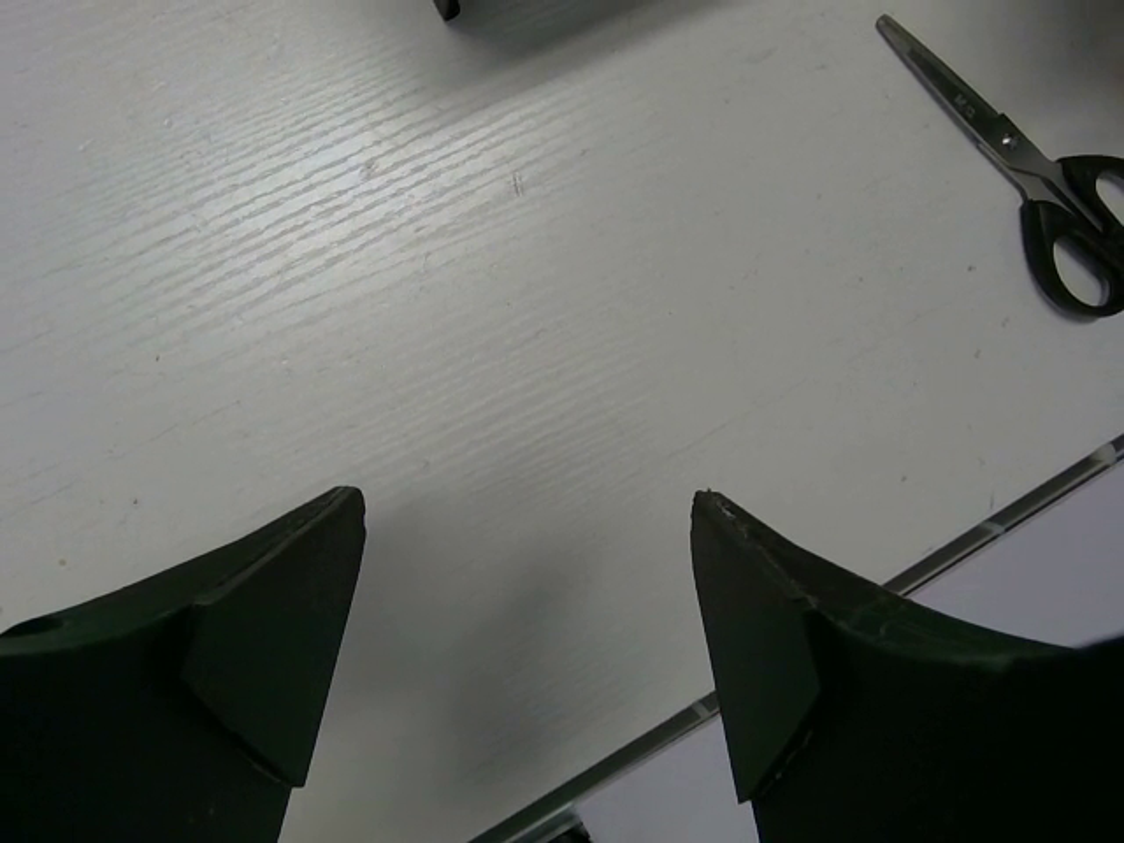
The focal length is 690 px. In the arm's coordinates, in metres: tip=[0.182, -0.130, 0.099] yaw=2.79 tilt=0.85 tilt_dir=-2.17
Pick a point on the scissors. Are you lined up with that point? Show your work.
Scissors: at (1066, 211)
Spot straight below the gripper: (465, 459)
Gap right in the image ≈ 0.246 m
Gap up in the image ≈ 0.096 m
Image right, in the arm's axes = (cos(yaw), sin(yaw)) = (cos(2.79), sin(2.79)) = (-0.939, 0.344)
Image up, in the arm's axes = (-sin(yaw), cos(yaw)) = (-0.344, -0.939)
Move = gap right × image right + gap up × image up = 0.246 × (-0.939, 0.344) + 0.096 × (-0.344, -0.939) = (-0.264, -0.006) m
New position = tip + move = (0.182, -0.130) + (-0.264, -0.006) = (-0.082, -0.136) m
Length of the move = √((-0.264)² + (-0.006)²) = 0.264 m
Lined up (within 0.02 m)? 0.264 ≥ 0.02, so no
